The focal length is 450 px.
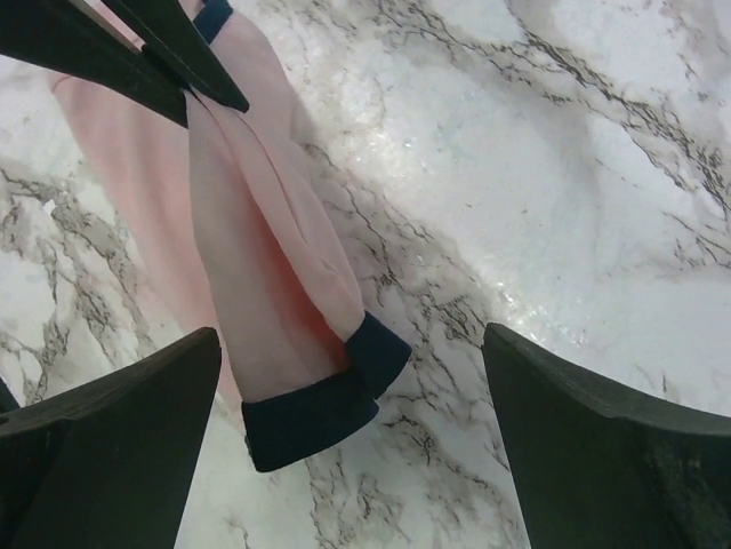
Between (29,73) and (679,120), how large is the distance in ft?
1.011

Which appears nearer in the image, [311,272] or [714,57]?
[311,272]

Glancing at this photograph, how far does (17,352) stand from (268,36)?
0.201m

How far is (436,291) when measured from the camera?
20.0cm

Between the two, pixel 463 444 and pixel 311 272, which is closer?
pixel 311 272

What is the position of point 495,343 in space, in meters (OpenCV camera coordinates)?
(0.038, 0.020, 0.134)

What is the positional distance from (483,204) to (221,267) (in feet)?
0.399

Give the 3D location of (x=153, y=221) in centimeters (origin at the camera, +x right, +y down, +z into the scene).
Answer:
(-10.3, -2.6, 21.3)

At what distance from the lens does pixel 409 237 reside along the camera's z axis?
20.2 centimetres

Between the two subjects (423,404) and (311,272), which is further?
(423,404)

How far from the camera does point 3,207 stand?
0.226 metres

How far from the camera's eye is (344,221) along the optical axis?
205 millimetres

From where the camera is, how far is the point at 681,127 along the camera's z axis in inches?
7.41

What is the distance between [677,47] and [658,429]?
0.196m

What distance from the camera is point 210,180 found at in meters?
0.115

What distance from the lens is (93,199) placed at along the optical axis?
0.220m

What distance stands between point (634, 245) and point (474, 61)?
106 mm

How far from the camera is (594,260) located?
7.56 inches

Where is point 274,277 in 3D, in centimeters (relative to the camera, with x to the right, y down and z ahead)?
(-2.7, 0.0, 13.0)

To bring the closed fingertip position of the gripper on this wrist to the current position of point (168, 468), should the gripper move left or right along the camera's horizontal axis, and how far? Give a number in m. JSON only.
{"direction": "left", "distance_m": 0.043}

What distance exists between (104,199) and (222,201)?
137 mm

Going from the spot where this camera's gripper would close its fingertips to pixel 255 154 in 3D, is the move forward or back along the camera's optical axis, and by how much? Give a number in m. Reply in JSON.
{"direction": "back", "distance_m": 0.030}

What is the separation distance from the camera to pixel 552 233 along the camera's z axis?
19.4cm

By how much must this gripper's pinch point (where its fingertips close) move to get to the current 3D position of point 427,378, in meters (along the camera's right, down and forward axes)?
(0.032, 0.025, 0.051)

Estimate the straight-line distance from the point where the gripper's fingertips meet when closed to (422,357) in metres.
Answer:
0.062
